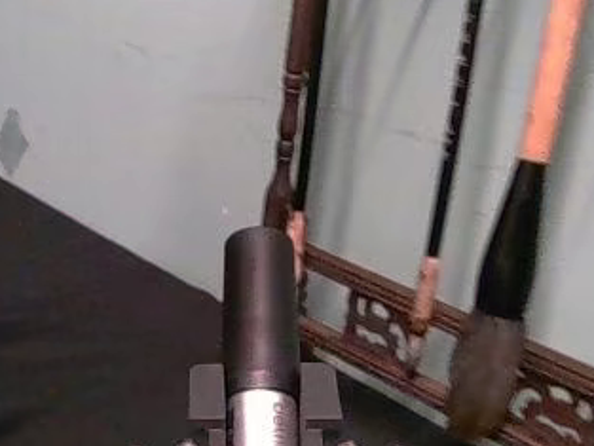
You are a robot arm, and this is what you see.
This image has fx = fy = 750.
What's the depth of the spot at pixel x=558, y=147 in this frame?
15 inches
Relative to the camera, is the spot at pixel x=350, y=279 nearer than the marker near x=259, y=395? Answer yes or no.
no
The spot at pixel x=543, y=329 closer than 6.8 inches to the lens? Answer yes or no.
no
